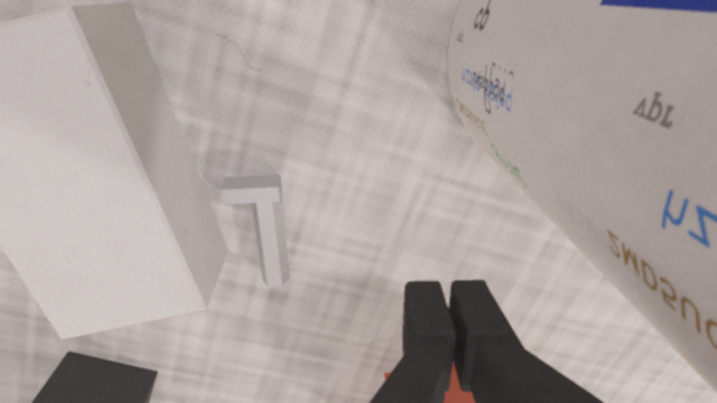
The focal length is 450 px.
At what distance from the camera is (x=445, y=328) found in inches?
3.59

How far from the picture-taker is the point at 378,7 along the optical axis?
10.9cm

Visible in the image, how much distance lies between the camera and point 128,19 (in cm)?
10.2

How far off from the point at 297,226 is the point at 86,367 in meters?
0.084

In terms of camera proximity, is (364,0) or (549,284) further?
(549,284)

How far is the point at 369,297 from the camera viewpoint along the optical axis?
0.146 m

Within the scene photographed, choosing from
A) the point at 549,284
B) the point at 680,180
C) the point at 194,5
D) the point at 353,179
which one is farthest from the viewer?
the point at 549,284

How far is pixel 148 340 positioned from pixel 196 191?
0.203 feet

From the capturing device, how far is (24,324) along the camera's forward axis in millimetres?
143

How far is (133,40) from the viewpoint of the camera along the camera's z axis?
0.102 metres

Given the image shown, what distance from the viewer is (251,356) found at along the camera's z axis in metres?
0.154

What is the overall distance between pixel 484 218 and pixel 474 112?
0.049 metres

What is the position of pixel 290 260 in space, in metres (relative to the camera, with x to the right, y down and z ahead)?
(-0.021, 0.018, 0.139)

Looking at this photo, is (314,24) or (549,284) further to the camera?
(549,284)

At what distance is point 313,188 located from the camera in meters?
0.129

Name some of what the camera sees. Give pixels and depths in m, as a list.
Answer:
- hex key (264, 222): 0.124 m
- block (99, 175): 0.093 m

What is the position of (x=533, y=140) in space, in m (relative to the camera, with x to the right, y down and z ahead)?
(0.026, -0.009, 0.066)

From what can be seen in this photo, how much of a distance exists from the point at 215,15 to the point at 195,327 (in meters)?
0.096
